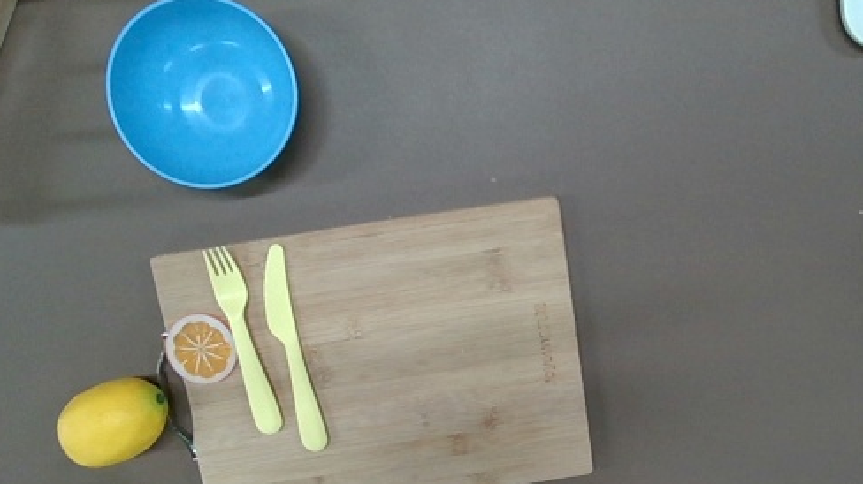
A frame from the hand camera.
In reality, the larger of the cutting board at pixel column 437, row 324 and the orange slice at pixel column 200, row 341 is the cutting board.
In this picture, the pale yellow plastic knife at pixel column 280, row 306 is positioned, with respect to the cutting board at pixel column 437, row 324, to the left.
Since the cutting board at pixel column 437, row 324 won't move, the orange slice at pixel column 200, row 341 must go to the right in the image to meet it.
